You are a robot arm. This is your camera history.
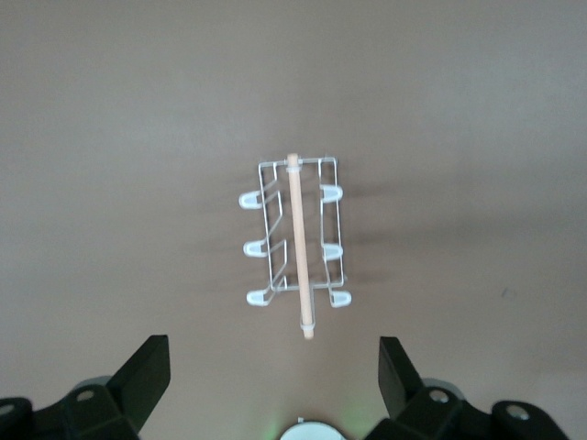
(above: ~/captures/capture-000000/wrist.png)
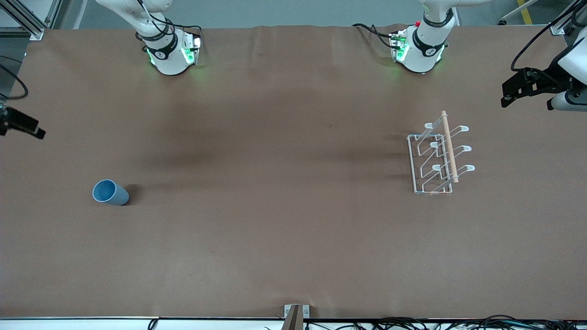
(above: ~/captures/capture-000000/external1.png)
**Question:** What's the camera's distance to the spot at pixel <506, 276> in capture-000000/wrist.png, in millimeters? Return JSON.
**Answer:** {"answer_mm": 646}

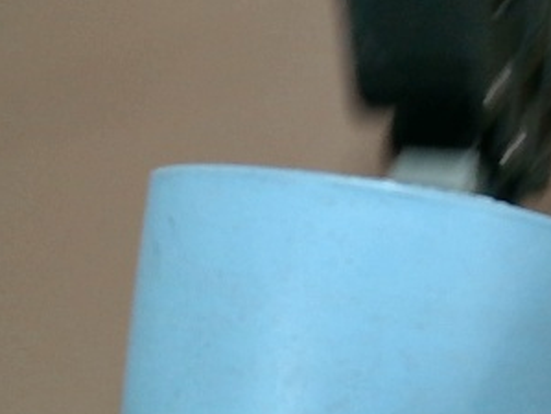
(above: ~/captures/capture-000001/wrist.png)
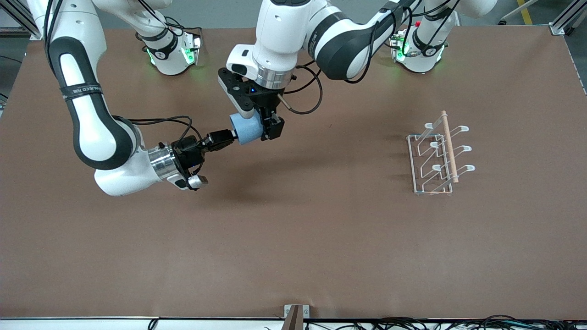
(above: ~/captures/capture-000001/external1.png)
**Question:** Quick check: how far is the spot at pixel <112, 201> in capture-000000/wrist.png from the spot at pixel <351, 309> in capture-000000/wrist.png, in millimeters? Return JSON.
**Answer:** {"answer_mm": 484}

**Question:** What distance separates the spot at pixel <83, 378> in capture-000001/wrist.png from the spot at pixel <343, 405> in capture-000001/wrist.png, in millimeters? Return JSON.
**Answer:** {"answer_mm": 474}

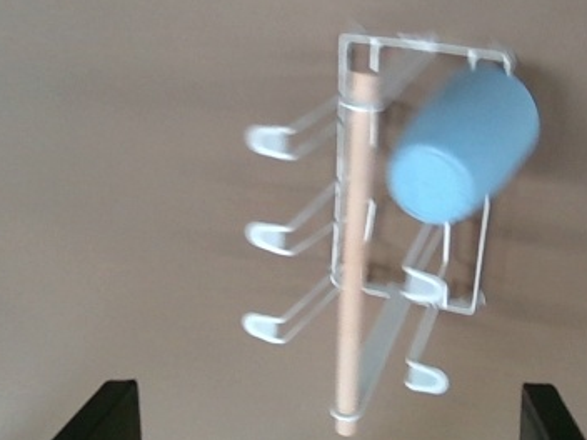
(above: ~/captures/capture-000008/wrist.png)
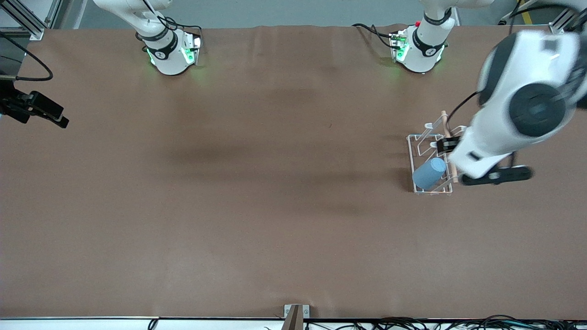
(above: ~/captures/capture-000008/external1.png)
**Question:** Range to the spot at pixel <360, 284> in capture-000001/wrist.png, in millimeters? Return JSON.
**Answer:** {"answer_mm": 98}

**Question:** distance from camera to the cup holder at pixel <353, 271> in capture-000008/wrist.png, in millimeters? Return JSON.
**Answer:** {"answer_mm": 395}

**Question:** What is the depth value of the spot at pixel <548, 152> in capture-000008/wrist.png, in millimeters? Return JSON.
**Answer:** {"answer_mm": 488}

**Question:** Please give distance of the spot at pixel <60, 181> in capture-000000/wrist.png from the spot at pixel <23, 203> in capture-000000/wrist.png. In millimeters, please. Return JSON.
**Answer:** {"answer_mm": 87}

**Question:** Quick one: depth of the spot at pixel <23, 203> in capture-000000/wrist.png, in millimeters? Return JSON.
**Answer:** {"answer_mm": 650}

